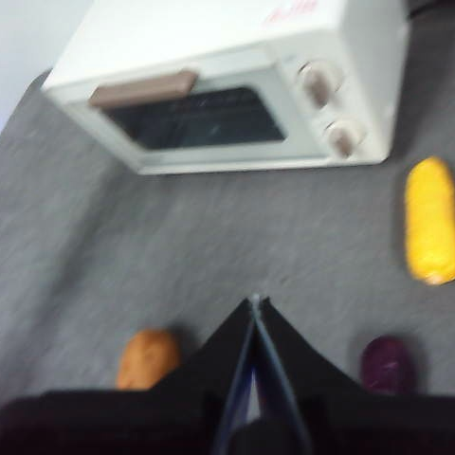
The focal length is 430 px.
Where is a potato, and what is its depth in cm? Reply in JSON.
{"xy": [148, 357], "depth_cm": 43.3}
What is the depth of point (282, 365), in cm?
8.9
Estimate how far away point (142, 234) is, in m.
0.603
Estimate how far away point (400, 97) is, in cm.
52.2
